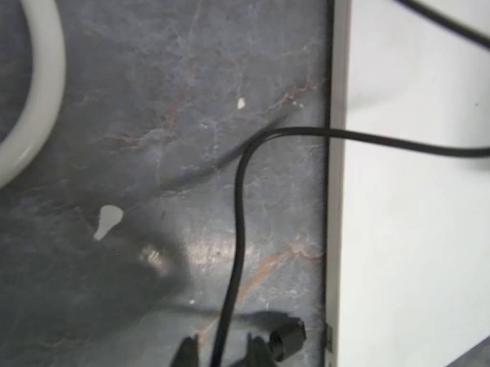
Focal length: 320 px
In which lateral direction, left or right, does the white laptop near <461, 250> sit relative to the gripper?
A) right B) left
A

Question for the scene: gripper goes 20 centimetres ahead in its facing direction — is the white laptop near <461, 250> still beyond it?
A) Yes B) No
B

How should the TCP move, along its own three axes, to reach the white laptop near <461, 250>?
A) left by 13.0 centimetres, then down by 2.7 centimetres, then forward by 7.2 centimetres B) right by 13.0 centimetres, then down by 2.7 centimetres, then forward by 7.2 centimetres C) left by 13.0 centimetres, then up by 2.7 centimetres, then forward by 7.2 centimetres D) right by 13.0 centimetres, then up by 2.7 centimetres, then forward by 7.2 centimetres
B

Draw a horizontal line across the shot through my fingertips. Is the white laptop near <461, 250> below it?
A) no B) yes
A

